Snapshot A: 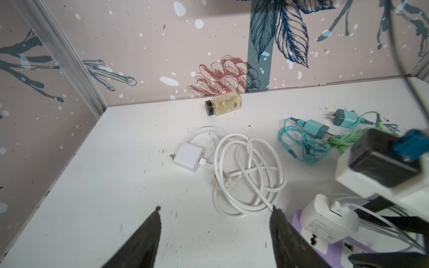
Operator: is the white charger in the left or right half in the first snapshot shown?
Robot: right
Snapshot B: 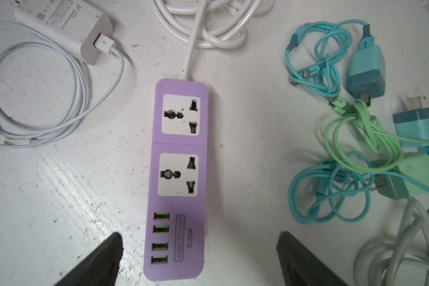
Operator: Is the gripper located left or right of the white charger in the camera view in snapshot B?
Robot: right
